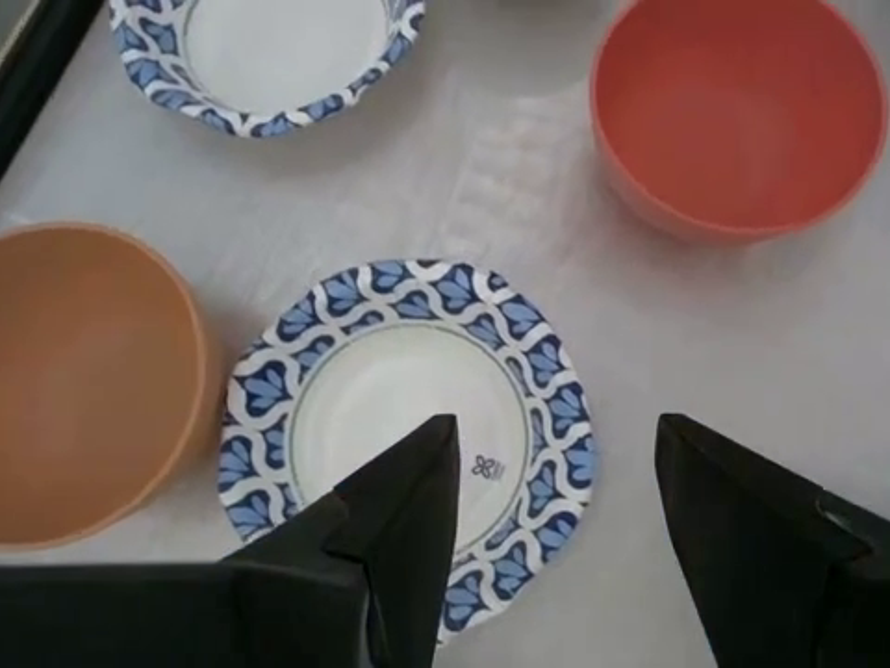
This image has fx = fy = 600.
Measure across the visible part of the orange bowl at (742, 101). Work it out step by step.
Actual span ≈ 15.2 cm
Edges: (594, 121), (885, 121)
Span in the image = 885 - 594 = 291 px
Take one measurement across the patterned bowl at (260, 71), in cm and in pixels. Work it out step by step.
Actual span ≈ 15.3 cm
Edges: (125, 68), (390, 68)
Span in the image = 390 - 125 = 265 px
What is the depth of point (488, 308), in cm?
33.0
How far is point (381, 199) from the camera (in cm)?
37.5
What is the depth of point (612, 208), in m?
0.38
